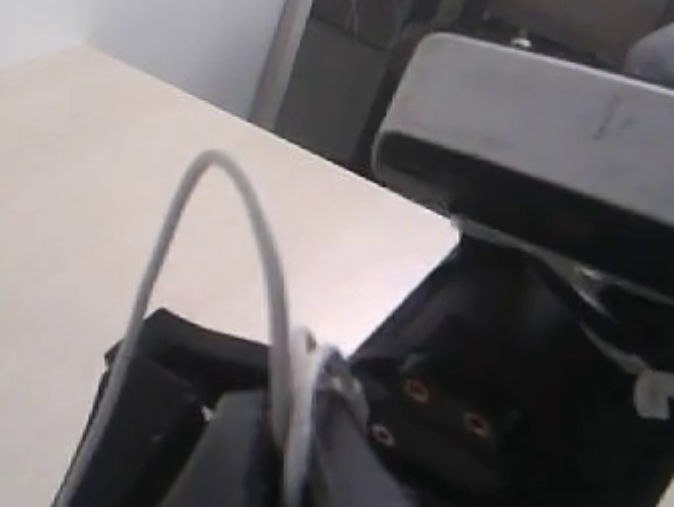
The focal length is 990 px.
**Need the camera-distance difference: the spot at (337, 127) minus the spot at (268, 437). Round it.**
Compared with the spot at (268, 437), the spot at (337, 127) is farther from the lens by 9 ft.

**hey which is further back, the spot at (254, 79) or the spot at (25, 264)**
In this photo, of the spot at (254, 79) and the spot at (25, 264), the more distant one is the spot at (254, 79).

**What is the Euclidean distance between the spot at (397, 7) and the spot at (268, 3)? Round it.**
The vector from the spot at (397, 7) to the spot at (268, 3) has a length of 7 ft.

